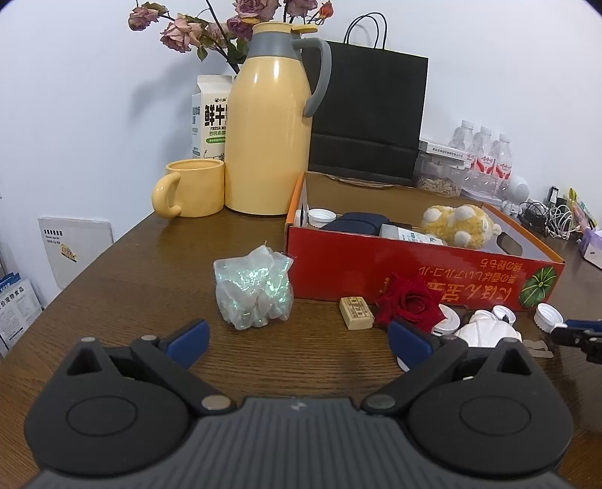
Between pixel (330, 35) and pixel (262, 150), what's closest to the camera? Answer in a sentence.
Pixel (262, 150) is nearer.
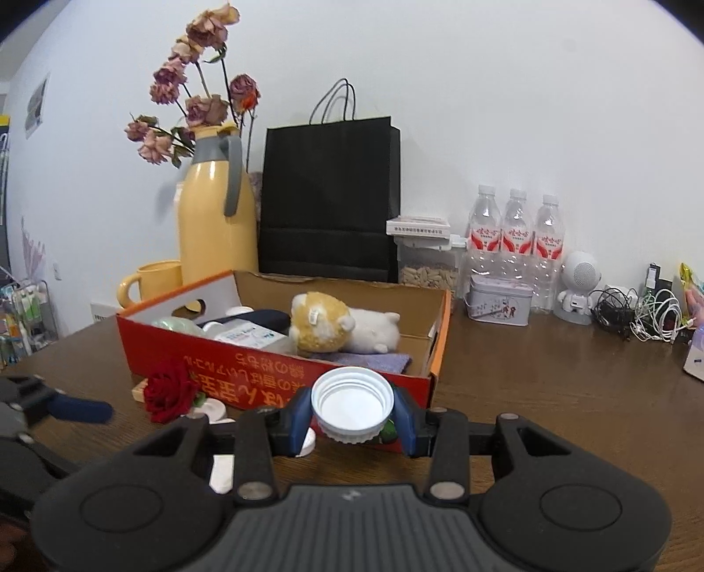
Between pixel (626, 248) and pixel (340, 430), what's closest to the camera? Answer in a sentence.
Pixel (340, 430) is nearer.
